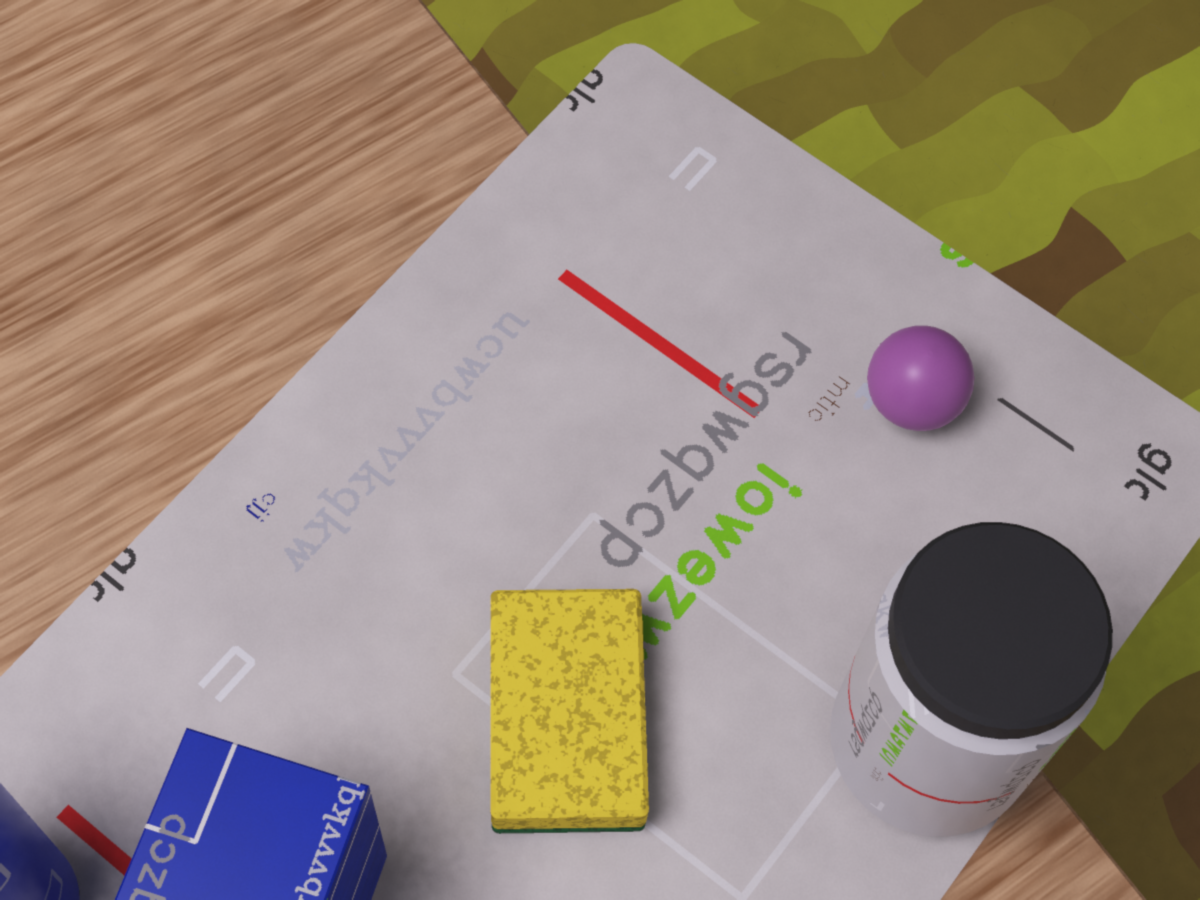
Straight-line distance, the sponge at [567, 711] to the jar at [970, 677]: 16.8 centimeters.
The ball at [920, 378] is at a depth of 78.6 centimeters.
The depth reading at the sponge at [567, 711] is 73.9 centimeters.
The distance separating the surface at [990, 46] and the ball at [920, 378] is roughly 102.7 centimeters.
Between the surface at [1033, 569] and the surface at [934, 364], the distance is 15.3 centimeters.
